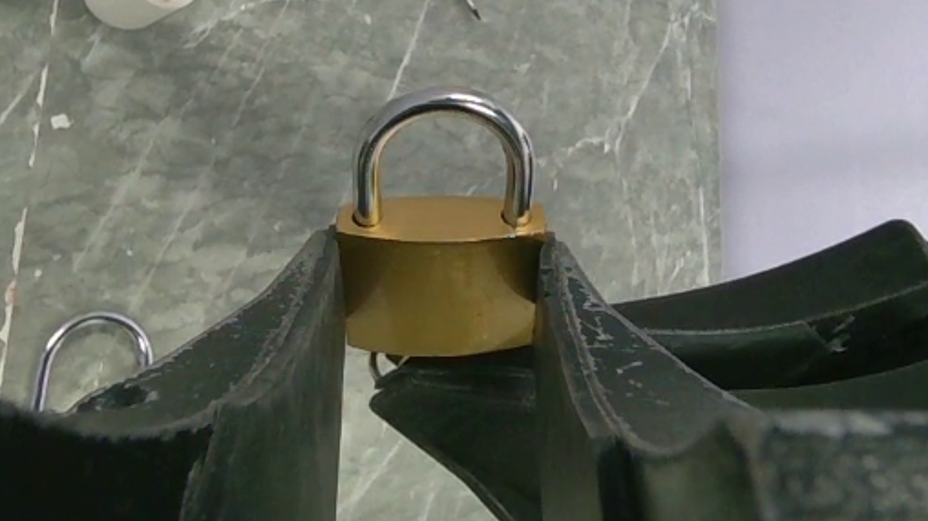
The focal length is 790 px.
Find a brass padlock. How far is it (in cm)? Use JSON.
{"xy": [439, 255], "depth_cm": 13.4}
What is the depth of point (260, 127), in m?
0.387
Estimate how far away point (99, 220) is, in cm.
32.5
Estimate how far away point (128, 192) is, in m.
0.335
